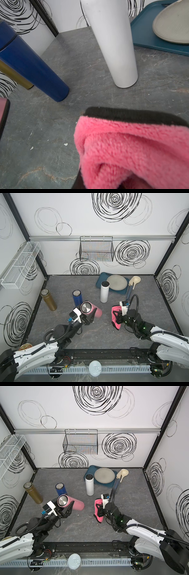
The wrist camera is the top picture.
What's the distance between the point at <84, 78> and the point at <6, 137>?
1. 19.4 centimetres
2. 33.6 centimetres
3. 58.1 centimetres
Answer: 2.
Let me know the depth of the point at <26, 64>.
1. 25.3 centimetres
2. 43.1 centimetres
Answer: 1.
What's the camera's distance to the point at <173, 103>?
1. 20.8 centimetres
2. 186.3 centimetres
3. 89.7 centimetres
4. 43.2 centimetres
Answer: 1.
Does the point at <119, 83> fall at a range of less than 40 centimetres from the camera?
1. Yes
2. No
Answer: 1.
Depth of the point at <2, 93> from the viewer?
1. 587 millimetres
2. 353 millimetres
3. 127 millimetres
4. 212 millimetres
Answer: 1.
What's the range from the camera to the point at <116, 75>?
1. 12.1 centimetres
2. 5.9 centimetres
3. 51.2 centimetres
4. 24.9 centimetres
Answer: 4.
